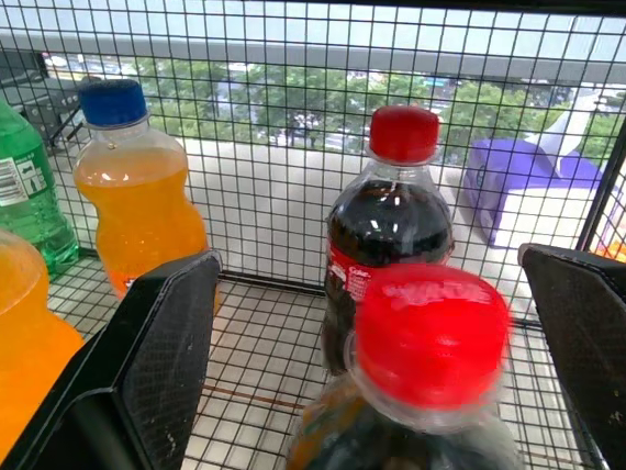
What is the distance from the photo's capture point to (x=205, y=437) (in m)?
0.232

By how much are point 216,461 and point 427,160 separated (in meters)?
0.182

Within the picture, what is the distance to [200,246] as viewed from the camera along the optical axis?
10.57 inches

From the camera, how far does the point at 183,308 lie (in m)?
0.078

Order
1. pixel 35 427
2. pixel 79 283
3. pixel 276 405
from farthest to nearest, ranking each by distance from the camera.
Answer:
pixel 79 283 → pixel 276 405 → pixel 35 427

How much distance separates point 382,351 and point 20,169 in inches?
12.28

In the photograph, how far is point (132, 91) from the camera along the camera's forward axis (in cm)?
21.2

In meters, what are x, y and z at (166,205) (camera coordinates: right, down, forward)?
(-0.079, -0.016, 0.235)

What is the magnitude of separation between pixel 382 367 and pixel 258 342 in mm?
228

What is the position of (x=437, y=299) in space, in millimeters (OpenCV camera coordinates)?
(20, 10, 71)

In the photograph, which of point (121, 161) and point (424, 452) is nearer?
point (424, 452)

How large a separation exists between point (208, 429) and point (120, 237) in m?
0.115

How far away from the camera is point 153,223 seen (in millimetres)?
234

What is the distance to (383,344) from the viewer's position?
7.0cm

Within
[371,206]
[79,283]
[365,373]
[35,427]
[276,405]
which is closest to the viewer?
[35,427]

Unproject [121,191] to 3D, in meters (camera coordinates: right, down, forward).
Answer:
(-0.095, -0.022, 0.215)

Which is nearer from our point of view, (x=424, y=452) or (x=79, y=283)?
(x=424, y=452)

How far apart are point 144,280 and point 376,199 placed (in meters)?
0.133

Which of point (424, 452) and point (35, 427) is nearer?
point (35, 427)

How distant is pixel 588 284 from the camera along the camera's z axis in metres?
0.077

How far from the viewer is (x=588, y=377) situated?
76 mm

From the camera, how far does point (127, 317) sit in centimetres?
6.7
